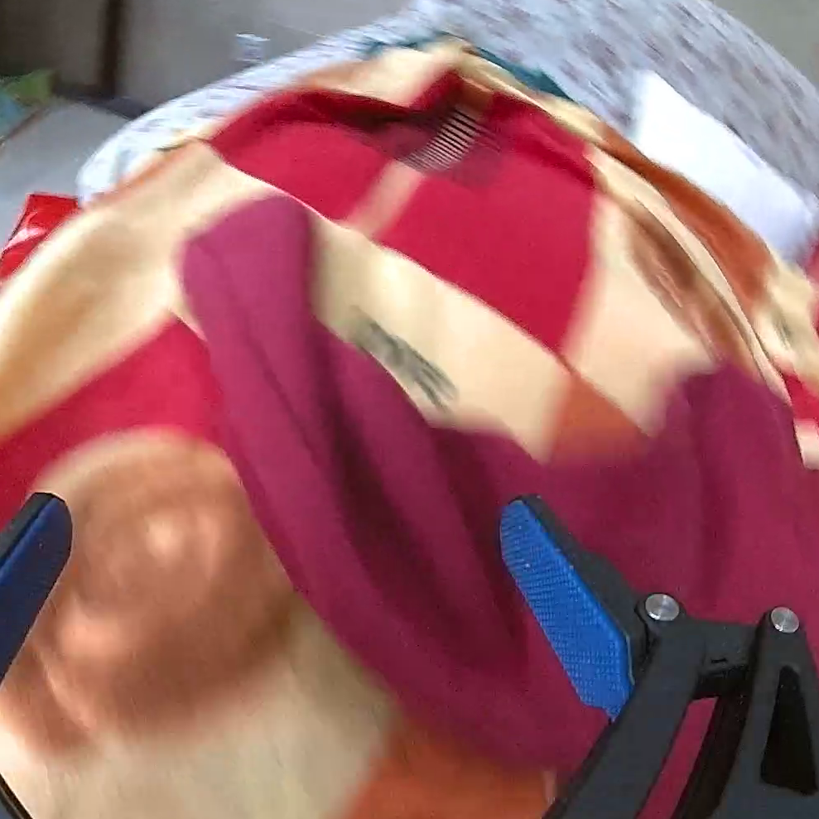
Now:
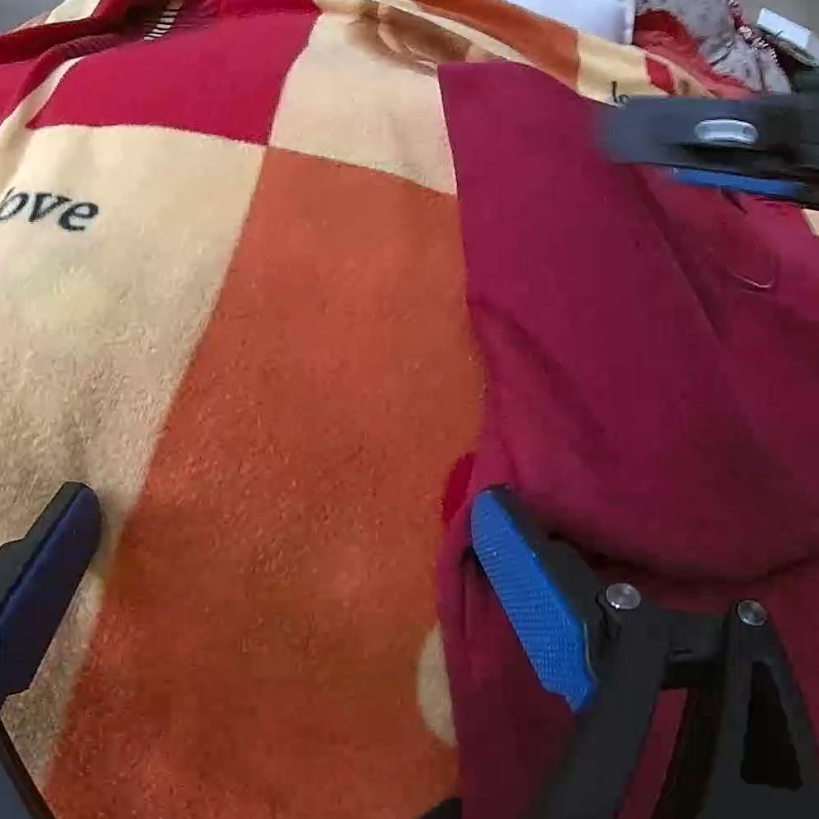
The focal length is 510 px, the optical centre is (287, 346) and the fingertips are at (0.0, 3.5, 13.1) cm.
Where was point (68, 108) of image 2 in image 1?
[410, 237]
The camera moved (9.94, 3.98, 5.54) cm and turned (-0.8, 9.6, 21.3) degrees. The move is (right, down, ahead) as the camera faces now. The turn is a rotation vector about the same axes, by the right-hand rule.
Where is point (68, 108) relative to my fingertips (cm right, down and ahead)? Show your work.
Match in image 1: (410, 237)
Lens distortion: too large to triangulate
Depth by eye ≈ 20.5 cm
Right of the camera ≈ -10.3 cm
Down from the camera ≈ -11.2 cm
From the fingertips = (right, down, depth) - fingertips = (-10.3, -11.2, 20.5) - (0.0, 3.5, 13.1) = (-10.3, -14.7, 7.4) cm
Would the fingertips close on that exact spot? no
